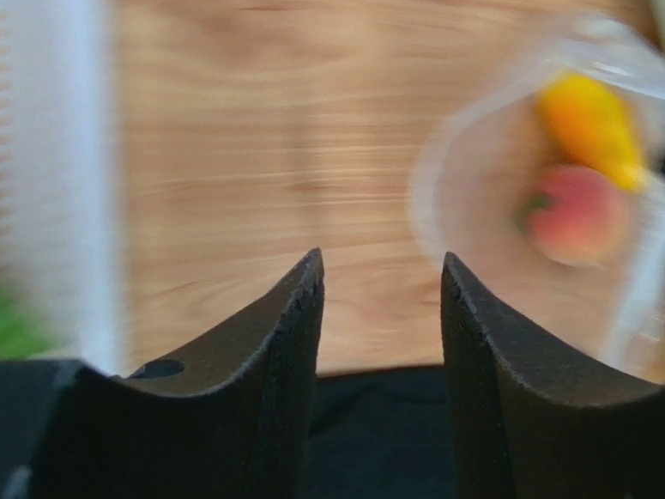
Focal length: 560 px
- Operator check: the mango located at (591, 125) left or right of TCP?
= right
- What's the remaining forward stroke to the mango located at (591, 125) (centimeters)? Digits only.
= 23.9
